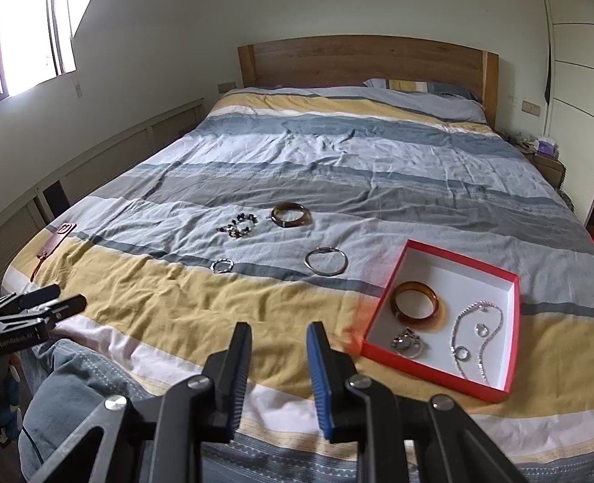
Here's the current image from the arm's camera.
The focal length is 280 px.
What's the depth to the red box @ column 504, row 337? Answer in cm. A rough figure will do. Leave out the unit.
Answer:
30
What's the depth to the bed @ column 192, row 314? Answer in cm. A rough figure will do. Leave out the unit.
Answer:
38
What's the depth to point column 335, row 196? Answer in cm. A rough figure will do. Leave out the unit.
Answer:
63
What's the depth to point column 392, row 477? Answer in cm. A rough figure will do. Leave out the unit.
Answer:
4
